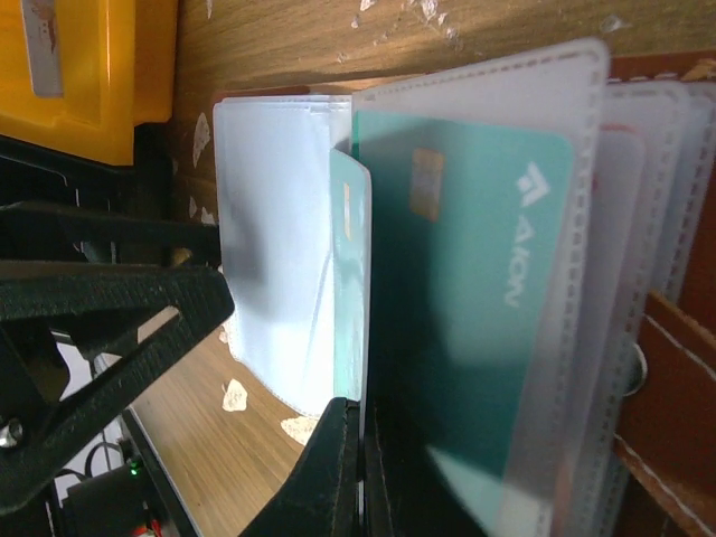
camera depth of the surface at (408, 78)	0.091m.
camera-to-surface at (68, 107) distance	0.170m.
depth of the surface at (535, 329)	0.064m.
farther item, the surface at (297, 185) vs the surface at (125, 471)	The surface at (125, 471).
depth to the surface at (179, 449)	0.314m.
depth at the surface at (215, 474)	0.257m.
